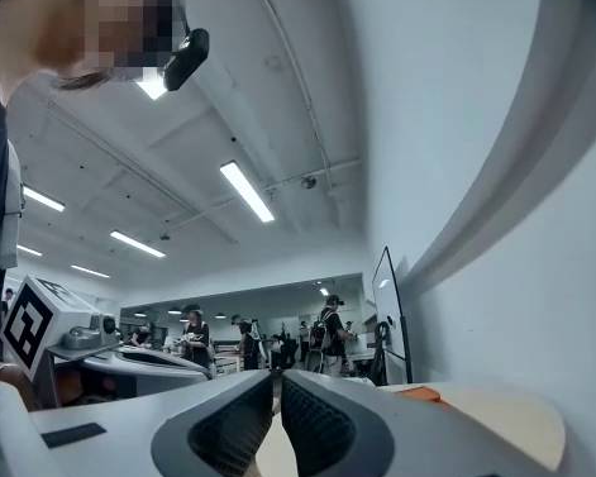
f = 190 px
Would you say point column 427, row 267 lies more than 0.57 metres from where the camera is?
=> Yes
Of point column 217, row 249 and the box seen at column 423, row 391, which lies nearer to the camera?
=> The box seen at column 423, row 391
which of point column 367, row 223 and point column 352, row 361 does the camera see from farther away
=> Point column 367, row 223
Does the gap between the lens and point column 222, row 185 exceed 2 metres?
=> Yes
Between point column 418, row 241 and point column 427, row 365, which is at greater depth?
=> Point column 427, row 365
Next, the distance between the box seen at column 423, row 391 and point column 367, row 223. Give it in m.
=> Approximately 2.73 metres
What's the straight distance from point column 217, row 249 over to point column 427, row 267 (m)?
=> Approximately 4.39 metres
How far is point column 222, row 185 located from point column 427, row 365 (m)?
=> Approximately 3.59 metres
